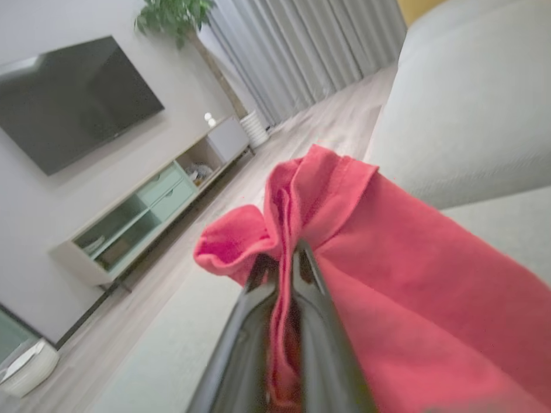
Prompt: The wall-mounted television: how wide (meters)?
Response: about 0.74m

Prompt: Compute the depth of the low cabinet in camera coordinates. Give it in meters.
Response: about 2.11m

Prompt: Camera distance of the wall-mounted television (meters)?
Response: about 1.99m

